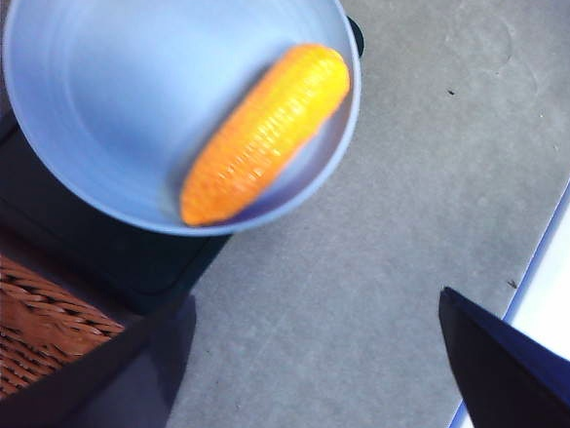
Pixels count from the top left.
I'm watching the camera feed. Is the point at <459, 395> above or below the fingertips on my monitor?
below

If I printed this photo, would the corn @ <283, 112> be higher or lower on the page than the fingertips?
higher

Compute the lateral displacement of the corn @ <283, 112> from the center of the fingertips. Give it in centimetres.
left 2

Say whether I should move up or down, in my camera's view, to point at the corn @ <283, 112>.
up

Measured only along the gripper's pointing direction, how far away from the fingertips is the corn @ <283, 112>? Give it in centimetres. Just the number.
15

